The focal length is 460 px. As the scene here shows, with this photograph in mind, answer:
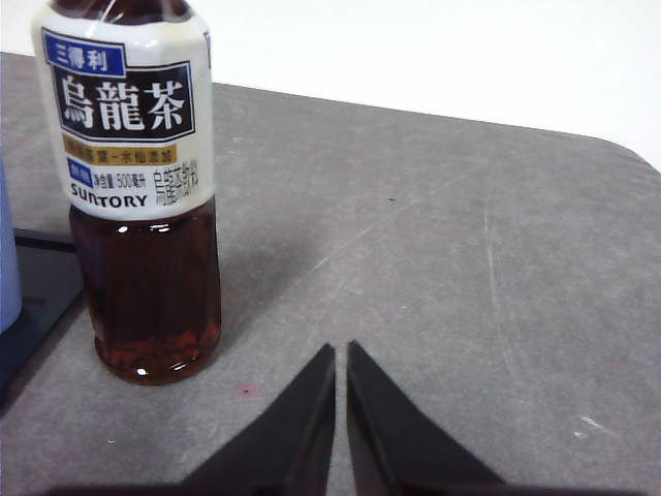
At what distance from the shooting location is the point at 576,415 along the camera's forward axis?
0.865ft

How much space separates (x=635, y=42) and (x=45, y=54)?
2.327 ft

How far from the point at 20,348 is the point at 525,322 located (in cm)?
30.5

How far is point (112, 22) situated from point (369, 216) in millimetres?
287

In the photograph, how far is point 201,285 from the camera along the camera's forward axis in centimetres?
22.7

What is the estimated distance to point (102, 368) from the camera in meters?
0.245

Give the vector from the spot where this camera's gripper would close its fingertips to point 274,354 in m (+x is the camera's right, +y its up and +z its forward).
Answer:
(-0.038, -0.033, 0.146)

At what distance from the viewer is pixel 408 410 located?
0.279 ft

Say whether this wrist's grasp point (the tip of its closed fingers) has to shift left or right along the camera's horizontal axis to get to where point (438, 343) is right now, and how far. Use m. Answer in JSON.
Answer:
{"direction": "right", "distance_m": 0.062}

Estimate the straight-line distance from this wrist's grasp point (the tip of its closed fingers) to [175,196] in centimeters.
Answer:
10.7

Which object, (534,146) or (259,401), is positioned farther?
(534,146)

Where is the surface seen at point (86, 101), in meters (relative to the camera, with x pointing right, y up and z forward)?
(-0.087, 0.050, 0.162)

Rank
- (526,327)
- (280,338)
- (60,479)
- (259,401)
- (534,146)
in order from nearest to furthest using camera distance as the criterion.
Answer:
1. (60,479)
2. (259,401)
3. (280,338)
4. (526,327)
5. (534,146)

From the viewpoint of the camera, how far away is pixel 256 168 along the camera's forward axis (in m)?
0.464

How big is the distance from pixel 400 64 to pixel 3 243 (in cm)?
55.3

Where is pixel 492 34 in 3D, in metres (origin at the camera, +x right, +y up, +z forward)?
(0.205, 0.284, 0.627)

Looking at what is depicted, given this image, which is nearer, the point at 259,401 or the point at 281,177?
the point at 259,401

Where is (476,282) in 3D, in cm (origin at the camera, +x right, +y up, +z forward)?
(10.5, -2.8, 35.7)

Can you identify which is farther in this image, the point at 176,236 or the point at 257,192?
the point at 257,192

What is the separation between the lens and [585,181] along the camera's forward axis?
563 millimetres

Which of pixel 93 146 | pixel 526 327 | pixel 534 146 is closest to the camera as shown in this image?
pixel 93 146

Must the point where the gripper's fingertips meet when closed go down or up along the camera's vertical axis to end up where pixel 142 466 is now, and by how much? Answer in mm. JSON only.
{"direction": "down", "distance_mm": 67}

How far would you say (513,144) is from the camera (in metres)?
0.644

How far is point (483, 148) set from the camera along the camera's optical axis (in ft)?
2.012

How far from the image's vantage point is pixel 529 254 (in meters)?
0.403

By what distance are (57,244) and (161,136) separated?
7.62 inches

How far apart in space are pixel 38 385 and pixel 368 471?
0.210 m
